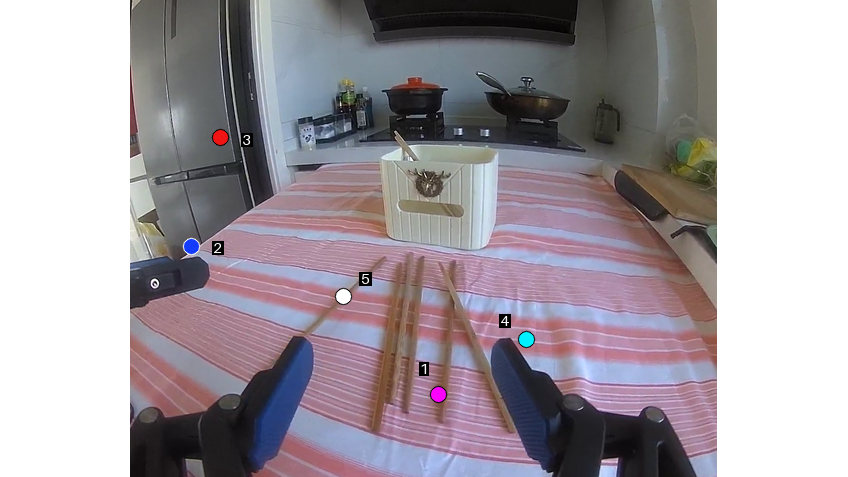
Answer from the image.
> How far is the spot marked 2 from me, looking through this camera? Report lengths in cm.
It's roughly 124.5 cm from the lens.
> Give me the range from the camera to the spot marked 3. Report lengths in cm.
The depth is 91.4 cm.
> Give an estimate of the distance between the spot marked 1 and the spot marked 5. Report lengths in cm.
About 16.8 cm, straight-line.
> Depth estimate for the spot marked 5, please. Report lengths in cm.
I'd say 34.0 cm.
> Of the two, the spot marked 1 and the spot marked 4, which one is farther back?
That would be the spot marked 4.
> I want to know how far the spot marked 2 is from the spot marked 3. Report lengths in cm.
Estimated: 69.5 cm.
